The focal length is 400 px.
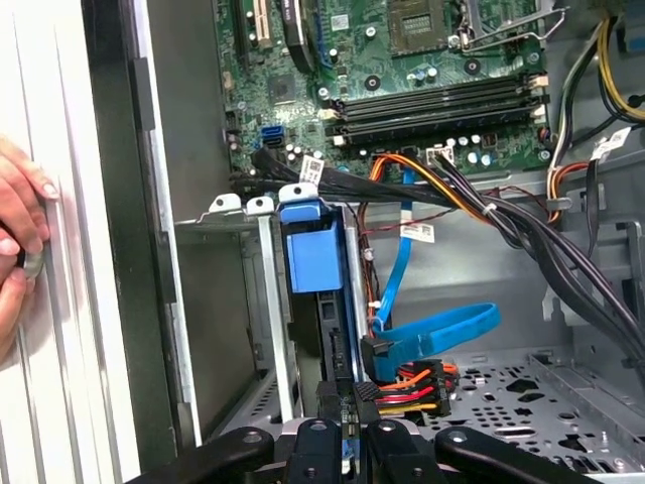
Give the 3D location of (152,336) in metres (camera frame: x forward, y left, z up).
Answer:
(0.171, 0.072, -0.039)

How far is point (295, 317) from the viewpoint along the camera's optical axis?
18.4cm

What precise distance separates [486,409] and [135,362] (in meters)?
0.204

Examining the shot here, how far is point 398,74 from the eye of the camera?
1.006 ft

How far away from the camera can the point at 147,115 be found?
0.570 feet

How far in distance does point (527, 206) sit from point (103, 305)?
0.374 m

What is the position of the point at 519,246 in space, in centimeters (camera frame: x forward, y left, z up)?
(25.0, -12.5, 0.0)

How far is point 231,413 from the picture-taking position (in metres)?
0.245

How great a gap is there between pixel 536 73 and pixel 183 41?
246 mm

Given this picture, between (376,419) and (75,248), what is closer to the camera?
(376,419)

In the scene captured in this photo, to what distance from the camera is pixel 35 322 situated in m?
0.377

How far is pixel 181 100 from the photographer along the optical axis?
241mm

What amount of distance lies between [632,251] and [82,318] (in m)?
0.461

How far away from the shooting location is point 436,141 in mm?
300

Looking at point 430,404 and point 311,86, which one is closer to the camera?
point 430,404

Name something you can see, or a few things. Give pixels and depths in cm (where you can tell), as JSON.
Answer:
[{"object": "disk", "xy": [307, 253], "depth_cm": 17.7}, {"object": "grey cage walls", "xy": [264, 304]}]

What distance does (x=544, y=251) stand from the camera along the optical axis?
0.706ft
